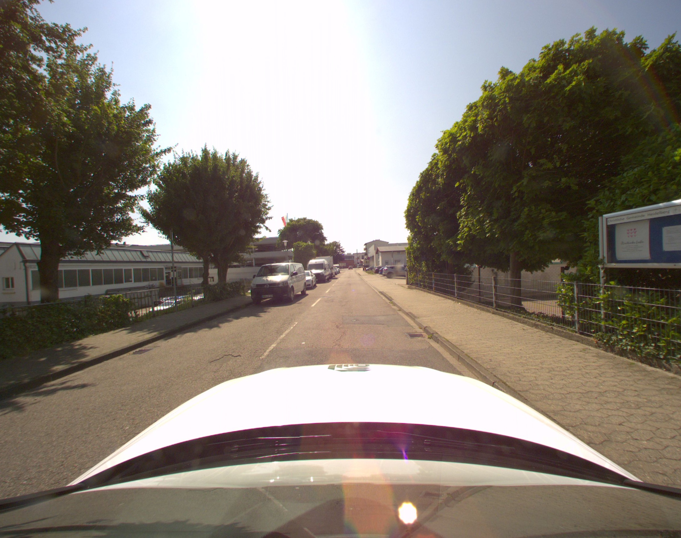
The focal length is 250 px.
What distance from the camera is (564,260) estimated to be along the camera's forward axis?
5.65m

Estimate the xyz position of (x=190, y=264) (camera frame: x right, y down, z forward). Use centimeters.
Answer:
(-2771, -61, 4549)

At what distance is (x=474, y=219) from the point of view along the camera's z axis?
7426mm

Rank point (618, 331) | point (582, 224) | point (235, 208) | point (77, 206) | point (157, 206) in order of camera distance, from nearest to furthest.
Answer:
1. point (618, 331)
2. point (582, 224)
3. point (77, 206)
4. point (157, 206)
5. point (235, 208)

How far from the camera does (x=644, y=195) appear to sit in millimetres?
3463

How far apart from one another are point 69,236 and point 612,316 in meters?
11.8

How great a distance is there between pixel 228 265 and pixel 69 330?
10568mm

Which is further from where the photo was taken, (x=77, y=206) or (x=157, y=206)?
(x=157, y=206)

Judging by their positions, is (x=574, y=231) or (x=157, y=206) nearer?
(x=574, y=231)

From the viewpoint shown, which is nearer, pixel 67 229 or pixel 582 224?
pixel 582 224

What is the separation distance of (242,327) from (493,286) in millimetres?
6883

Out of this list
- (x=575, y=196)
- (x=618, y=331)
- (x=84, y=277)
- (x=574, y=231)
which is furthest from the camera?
(x=84, y=277)

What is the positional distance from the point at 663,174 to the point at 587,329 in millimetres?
2517

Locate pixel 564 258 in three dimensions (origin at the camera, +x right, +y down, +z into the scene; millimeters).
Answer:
(4857, -196, 5644)

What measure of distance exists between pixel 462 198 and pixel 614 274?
444 centimetres

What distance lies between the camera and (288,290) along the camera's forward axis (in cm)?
1178

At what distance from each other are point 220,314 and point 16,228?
534 centimetres

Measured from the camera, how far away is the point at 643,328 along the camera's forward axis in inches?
133

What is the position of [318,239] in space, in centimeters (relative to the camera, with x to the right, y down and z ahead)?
(-518, -537, 5002)

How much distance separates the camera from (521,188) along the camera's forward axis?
543cm

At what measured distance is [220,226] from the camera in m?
12.3

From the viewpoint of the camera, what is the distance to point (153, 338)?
20.4 feet

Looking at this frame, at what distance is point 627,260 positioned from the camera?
368cm
